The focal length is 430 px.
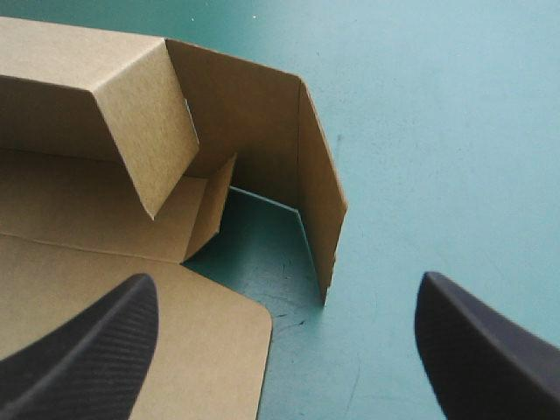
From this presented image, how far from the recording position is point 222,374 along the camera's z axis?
1.166 feet

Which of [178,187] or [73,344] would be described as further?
[178,187]

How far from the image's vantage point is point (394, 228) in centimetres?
42.9

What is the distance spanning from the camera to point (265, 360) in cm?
36.1

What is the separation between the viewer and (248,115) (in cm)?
34.8

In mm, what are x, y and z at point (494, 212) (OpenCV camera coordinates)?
(217, 23, 439)

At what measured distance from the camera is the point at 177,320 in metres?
0.38

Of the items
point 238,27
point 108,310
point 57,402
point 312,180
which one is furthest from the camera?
point 238,27

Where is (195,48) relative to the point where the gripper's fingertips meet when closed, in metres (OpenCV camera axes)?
(-0.061, -0.132, 0.186)

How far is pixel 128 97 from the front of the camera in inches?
11.44

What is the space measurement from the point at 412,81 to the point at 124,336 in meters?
0.51

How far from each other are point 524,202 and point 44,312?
18.49 inches

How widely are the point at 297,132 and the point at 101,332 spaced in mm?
273

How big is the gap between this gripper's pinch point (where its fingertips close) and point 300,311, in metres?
0.27

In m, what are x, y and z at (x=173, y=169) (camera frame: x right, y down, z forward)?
(-0.089, -0.017, 0.364)

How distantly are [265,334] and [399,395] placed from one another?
11.7 cm

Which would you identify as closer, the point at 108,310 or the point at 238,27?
the point at 108,310

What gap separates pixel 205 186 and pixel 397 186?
0.20 m

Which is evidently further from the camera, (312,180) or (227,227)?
(227,227)

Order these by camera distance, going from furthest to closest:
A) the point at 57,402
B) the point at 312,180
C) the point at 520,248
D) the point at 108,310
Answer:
the point at 520,248 > the point at 312,180 > the point at 108,310 > the point at 57,402

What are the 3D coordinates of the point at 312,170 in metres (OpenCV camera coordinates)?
(0.026, -0.015, 0.337)

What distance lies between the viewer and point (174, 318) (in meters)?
0.38

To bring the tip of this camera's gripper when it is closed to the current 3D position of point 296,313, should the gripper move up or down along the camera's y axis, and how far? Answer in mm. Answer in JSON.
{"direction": "down", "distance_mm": 78}

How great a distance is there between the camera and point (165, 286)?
0.40 m

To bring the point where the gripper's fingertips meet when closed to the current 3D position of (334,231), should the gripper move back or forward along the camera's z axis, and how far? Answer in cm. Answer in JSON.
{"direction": "forward", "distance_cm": 19.2}

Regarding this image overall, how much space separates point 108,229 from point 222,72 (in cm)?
20.8

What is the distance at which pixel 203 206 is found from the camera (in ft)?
1.41
